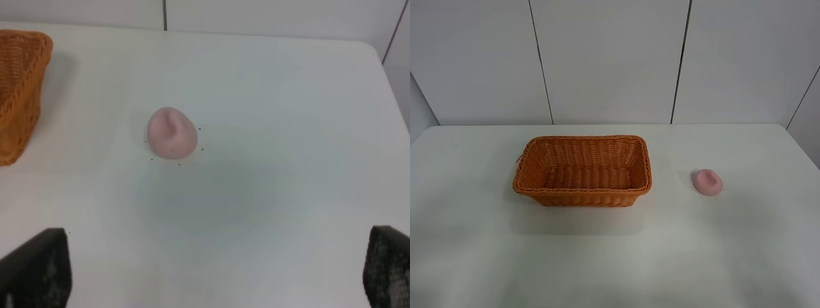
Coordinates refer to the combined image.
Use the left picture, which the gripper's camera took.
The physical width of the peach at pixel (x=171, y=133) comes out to 0.066 metres.
